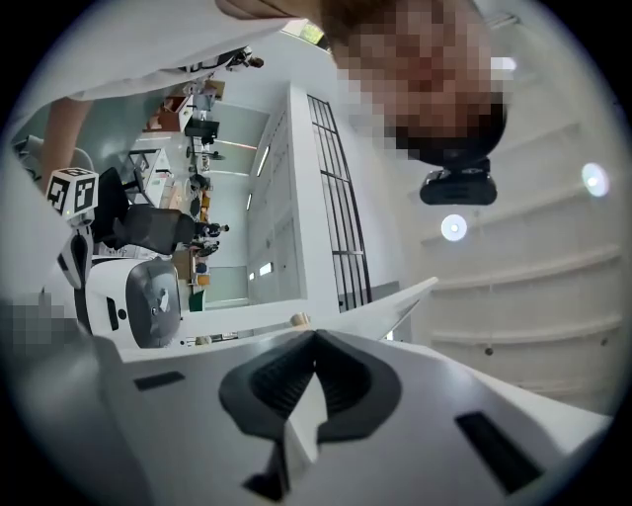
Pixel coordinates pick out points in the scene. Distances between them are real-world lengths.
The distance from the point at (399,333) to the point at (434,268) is 1.98 metres.
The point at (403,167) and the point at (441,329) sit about 4.69 metres from each other.
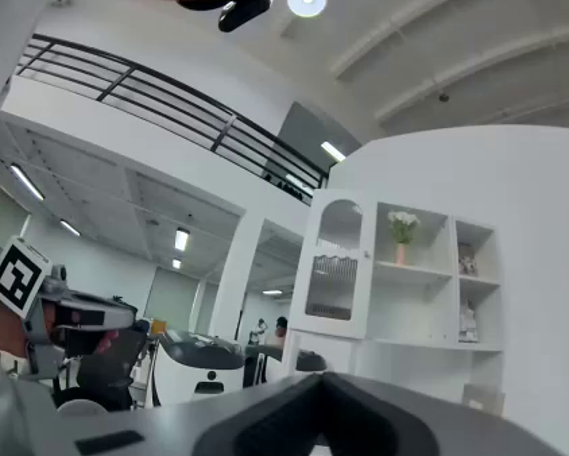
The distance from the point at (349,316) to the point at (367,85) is 5.05 metres.
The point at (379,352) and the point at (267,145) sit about 2.83 metres from each other.
